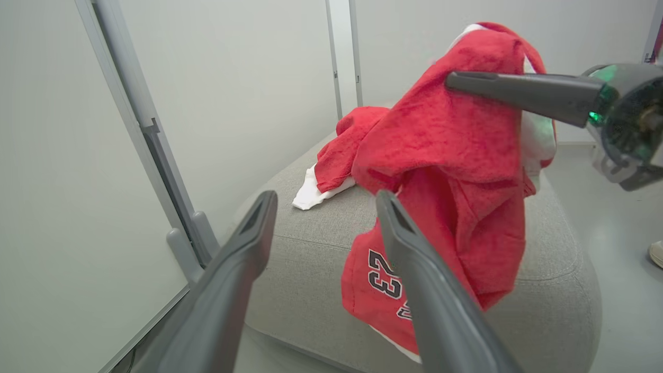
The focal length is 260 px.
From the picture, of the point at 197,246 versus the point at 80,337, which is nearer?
the point at 80,337

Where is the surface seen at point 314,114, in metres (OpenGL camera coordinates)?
(-0.083, 0.364, -1.301)

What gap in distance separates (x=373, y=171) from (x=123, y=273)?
0.628 meters

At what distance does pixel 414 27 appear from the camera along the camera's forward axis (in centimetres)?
125.7

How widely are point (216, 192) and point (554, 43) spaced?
1473 mm

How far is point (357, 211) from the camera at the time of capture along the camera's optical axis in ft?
1.293

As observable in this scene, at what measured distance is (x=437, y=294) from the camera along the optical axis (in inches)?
2.41

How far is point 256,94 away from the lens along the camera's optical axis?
893 millimetres

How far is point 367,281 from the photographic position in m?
0.223

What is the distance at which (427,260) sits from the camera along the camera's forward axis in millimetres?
66

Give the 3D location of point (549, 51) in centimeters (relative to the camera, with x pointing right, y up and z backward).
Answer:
(95.2, 58.9, -106.9)

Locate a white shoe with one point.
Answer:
(662,254)

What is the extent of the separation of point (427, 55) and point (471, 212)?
1375 millimetres

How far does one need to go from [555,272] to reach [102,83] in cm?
78.1

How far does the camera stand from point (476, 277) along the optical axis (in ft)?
0.592

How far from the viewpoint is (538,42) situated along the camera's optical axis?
3.496 ft

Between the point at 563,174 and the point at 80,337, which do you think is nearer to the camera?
the point at 80,337
